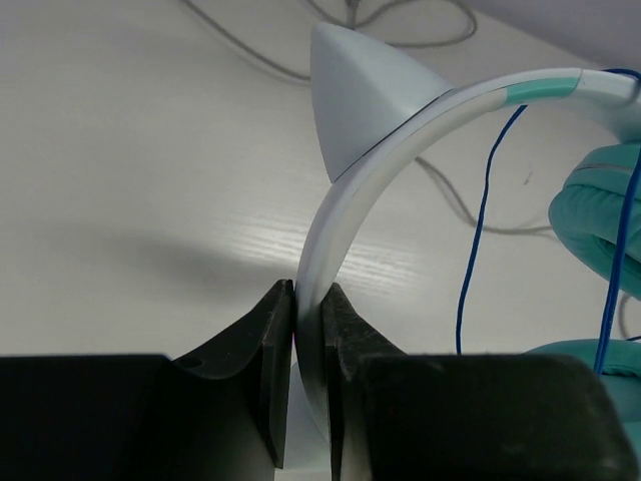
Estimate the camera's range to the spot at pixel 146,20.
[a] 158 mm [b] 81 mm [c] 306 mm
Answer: c
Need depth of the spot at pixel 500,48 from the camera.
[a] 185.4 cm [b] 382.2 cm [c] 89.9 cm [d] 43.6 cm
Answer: d
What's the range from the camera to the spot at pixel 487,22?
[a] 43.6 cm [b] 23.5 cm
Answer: a
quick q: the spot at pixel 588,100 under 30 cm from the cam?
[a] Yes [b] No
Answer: a
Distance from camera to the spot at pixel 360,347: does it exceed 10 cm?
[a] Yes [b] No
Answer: b
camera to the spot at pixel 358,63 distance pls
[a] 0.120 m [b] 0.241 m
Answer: a
